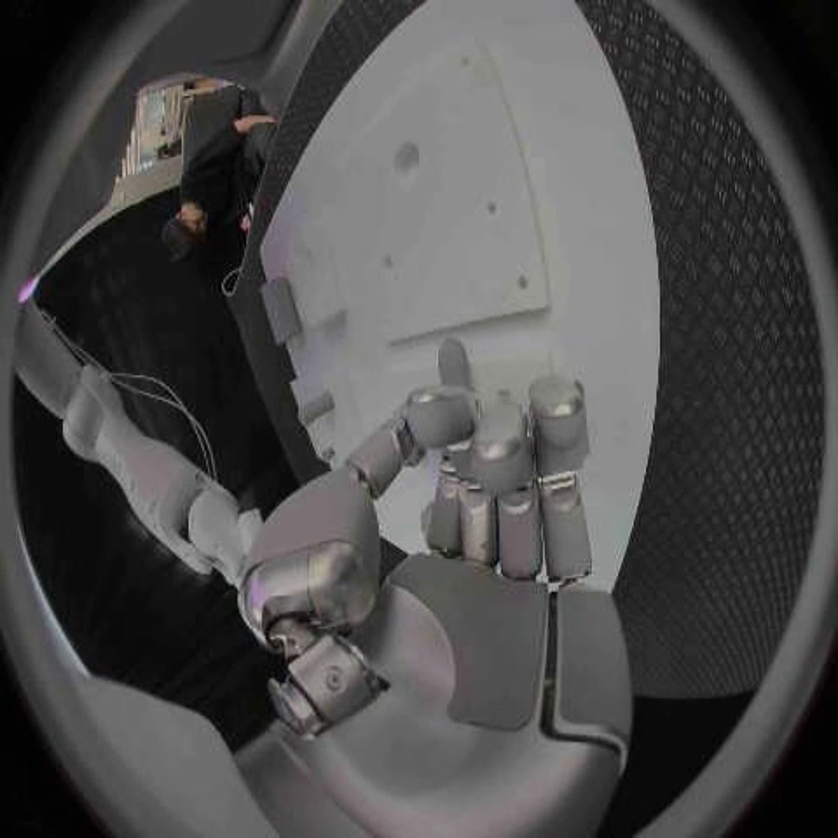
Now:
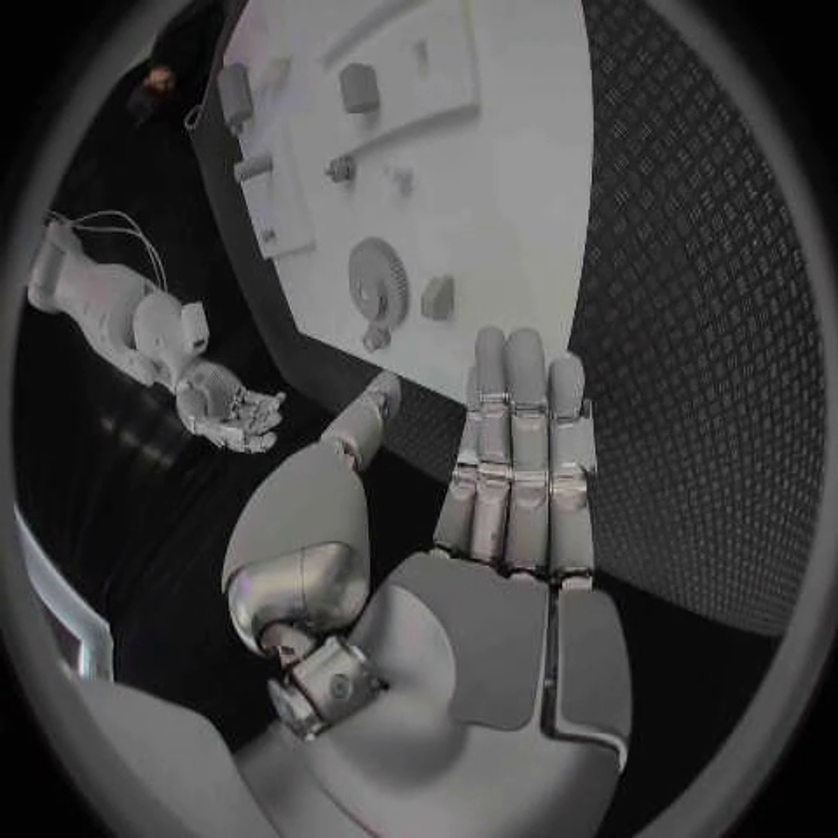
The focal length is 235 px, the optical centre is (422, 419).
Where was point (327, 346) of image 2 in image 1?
[385, 540]
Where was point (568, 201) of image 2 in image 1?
[617, 518]
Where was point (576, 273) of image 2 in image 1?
[619, 556]
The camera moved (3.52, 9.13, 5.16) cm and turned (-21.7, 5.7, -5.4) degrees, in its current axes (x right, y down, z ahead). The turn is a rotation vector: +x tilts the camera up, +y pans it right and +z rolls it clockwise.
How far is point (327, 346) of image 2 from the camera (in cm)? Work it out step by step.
Match in image 1: (385, 540)
Lens distortion: too large to triangulate
Depth ~ 31.8 cm
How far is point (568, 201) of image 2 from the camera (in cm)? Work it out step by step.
Match in image 1: (617, 518)
Lens distortion: too large to triangulate
Depth ~ 7.6 cm
